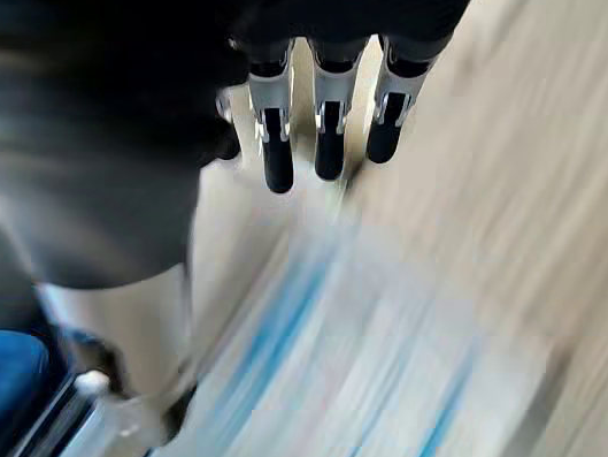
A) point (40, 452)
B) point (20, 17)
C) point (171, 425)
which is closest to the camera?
point (20, 17)

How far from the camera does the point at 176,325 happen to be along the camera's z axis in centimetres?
7.2

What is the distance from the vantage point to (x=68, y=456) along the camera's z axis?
0.650 feet

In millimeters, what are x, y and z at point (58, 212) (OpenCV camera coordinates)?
(-33, -2, 50)

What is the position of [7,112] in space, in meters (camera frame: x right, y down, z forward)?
(-0.034, -0.013, 0.043)

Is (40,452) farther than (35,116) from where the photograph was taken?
Yes

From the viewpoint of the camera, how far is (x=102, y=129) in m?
0.046

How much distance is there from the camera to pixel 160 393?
0.082 m

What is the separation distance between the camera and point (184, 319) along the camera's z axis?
75mm

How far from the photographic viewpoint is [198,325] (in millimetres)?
216

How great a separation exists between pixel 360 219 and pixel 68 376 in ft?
0.664

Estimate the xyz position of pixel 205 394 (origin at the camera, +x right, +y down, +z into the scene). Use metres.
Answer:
(-0.059, 0.099, 0.210)

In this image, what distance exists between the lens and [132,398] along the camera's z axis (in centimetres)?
7.9

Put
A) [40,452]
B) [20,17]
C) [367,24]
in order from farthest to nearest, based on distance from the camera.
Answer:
[40,452] → [367,24] → [20,17]

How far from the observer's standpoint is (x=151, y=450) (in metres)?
0.202

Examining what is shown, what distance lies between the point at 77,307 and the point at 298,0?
5.9 cm

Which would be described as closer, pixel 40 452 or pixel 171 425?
pixel 171 425

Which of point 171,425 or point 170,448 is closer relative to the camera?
point 171,425

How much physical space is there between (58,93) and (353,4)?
4.5 cm

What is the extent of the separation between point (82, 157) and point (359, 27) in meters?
0.052

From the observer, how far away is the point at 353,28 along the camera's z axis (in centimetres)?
7.0
